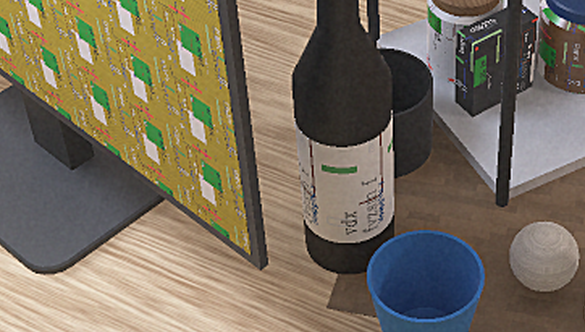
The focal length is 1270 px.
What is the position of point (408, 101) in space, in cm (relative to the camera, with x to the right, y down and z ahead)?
(10.7, -6.0, 118.3)

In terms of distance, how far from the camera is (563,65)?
3.804 ft

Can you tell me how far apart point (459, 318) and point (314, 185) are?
0.520 ft

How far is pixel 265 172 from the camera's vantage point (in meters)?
1.159

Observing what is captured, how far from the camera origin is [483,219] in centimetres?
110.0

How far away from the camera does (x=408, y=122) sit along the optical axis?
1098mm

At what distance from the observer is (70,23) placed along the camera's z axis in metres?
0.963

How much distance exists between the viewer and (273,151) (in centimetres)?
117.7

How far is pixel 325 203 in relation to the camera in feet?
3.322

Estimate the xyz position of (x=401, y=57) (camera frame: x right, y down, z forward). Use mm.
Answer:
(98, -98, 1148)

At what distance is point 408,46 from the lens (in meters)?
1.247
